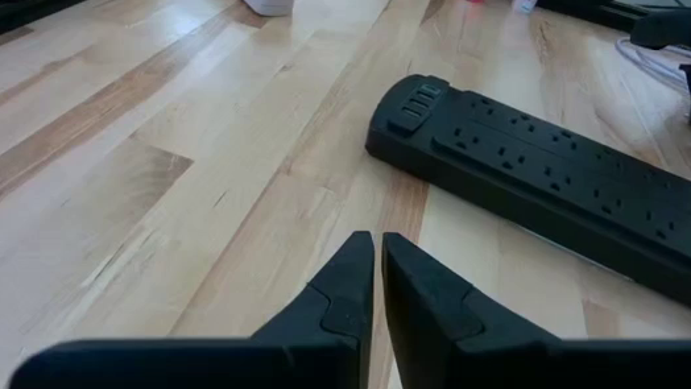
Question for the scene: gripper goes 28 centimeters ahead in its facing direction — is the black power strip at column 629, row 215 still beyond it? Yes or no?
no
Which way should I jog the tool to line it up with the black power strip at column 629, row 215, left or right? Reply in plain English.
Relative to the end effector, the black power strip at column 629, row 215 falls on the right.
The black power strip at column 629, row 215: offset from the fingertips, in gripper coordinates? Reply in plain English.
The TCP reaches the black power strip at column 629, row 215 after a tool-frame translation of 16.4 centimeters to the right, 5.4 centimeters down and 13.5 centimeters forward.
